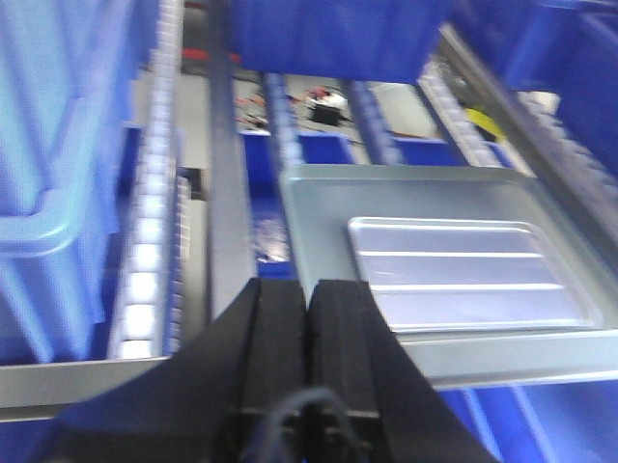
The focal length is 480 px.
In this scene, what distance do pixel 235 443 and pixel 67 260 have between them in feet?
0.864

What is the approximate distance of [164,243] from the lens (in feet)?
1.602

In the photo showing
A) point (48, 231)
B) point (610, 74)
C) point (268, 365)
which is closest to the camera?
point (268, 365)

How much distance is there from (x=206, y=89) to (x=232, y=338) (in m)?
0.636

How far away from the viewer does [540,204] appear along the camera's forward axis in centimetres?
61.3

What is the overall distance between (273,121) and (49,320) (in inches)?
17.21

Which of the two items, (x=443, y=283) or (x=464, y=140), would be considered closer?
(x=443, y=283)

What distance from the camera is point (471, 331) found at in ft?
1.409

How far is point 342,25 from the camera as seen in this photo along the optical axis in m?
0.706

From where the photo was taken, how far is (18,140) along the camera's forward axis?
25.3 cm

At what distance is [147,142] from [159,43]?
29.0 cm

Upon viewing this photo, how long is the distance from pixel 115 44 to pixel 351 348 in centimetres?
49.6

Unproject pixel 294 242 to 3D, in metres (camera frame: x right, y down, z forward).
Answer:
(-0.002, 0.032, 0.470)

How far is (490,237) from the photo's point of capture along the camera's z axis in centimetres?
54.8

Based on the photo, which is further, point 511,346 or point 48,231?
point 511,346

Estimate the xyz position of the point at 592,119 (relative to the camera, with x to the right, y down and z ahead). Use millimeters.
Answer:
(445, -137, 727)

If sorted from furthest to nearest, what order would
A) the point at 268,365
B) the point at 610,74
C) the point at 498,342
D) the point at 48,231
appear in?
the point at 610,74
the point at 498,342
the point at 48,231
the point at 268,365

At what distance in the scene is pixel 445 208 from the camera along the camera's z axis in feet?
1.881

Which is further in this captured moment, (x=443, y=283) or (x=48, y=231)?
(x=443, y=283)

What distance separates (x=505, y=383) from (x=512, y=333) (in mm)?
47

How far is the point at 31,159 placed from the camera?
27.0 centimetres

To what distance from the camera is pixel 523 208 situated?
603mm

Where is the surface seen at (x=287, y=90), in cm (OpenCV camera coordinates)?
(-1.6, -19.0, 75.9)
